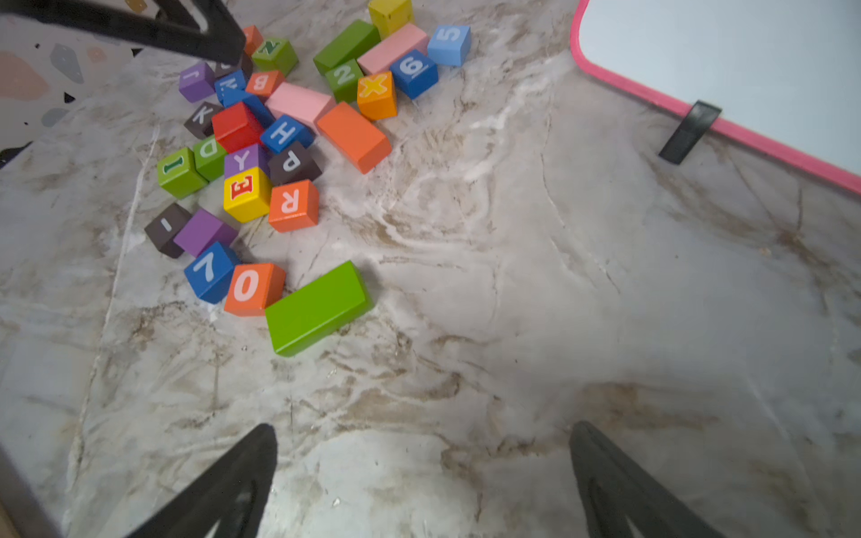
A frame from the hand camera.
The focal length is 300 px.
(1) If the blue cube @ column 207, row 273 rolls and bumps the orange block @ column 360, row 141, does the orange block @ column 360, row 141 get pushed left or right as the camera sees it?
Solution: Right.
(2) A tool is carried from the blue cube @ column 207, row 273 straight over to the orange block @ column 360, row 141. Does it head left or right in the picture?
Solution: Right.
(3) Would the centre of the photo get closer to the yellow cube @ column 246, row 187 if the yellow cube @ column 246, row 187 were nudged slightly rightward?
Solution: Yes.
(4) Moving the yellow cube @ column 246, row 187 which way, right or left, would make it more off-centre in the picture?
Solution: Left.
